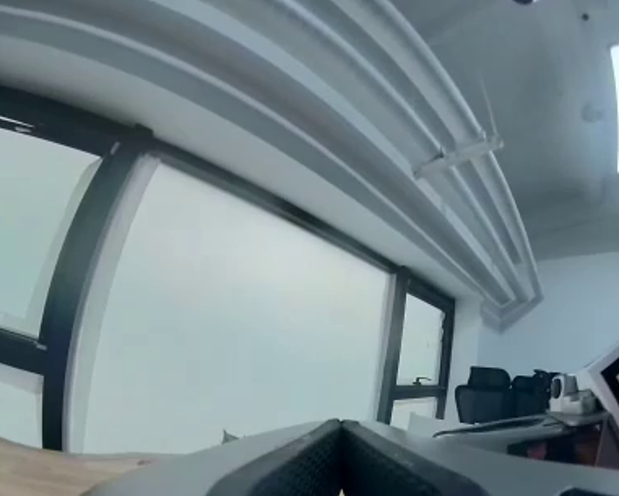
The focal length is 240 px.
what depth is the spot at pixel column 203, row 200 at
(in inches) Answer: 42 in.
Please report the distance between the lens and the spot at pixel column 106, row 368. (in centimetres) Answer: 69 cm.
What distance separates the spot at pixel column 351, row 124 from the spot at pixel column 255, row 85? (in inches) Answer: 16 in.
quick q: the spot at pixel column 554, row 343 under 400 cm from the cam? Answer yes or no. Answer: Yes.
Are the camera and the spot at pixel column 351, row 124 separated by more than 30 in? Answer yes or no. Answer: Yes.
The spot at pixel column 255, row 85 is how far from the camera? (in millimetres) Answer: 925 mm.
